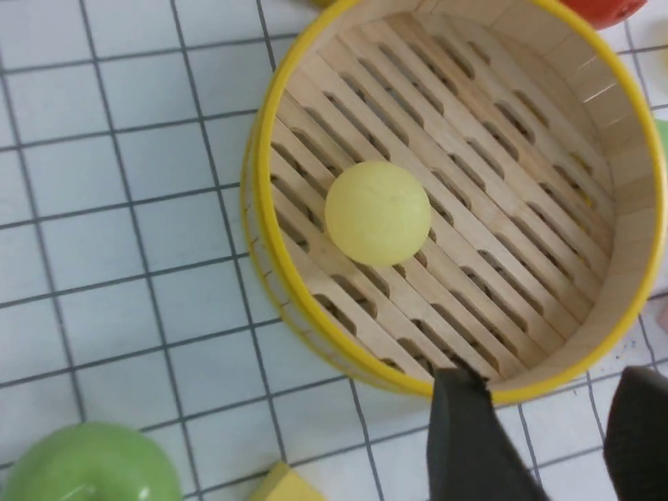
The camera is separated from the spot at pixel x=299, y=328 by 13.0 inches.
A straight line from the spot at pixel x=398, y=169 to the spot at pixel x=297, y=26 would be 4.7 inches long.
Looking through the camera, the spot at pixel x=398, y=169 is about 12.4 inches away.
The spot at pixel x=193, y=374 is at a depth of 13.1 inches.
